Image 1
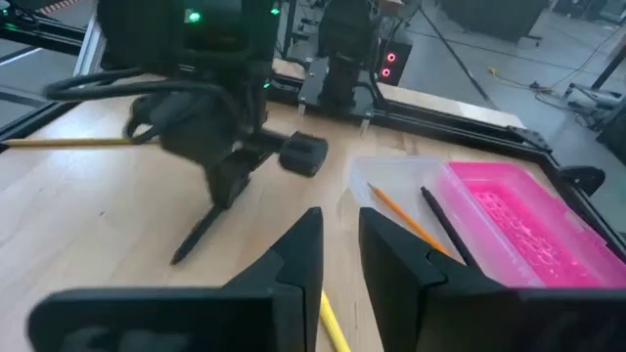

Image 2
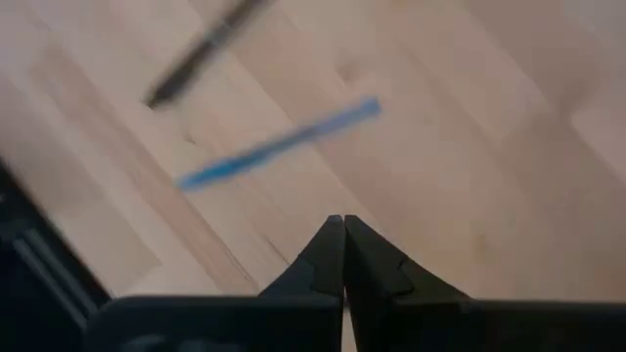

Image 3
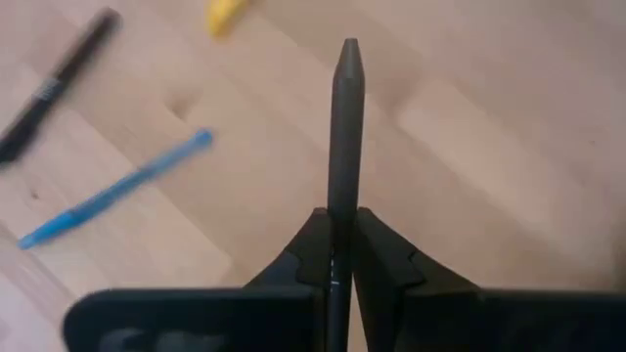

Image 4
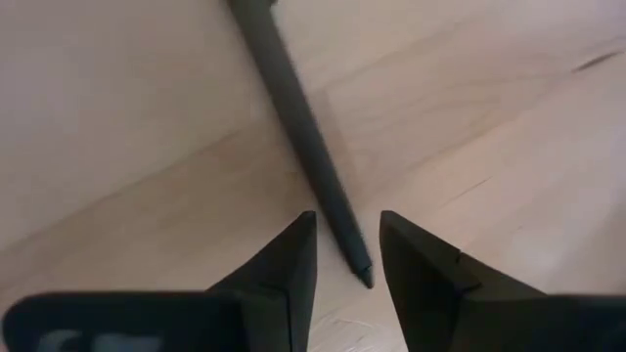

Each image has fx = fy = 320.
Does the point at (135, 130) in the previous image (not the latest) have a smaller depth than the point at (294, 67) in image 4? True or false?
false

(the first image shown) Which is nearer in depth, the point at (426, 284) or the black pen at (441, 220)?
the point at (426, 284)

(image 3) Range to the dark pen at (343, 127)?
94 mm

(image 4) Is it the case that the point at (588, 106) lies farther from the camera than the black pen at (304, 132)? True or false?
true

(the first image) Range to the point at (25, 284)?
240 mm

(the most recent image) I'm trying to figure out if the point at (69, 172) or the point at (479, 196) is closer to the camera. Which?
the point at (69, 172)

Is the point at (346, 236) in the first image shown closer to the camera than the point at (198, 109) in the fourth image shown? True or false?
false

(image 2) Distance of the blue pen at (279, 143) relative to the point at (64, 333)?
217 mm

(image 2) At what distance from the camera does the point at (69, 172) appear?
238 mm

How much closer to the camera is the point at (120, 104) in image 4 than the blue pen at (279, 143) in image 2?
143 mm

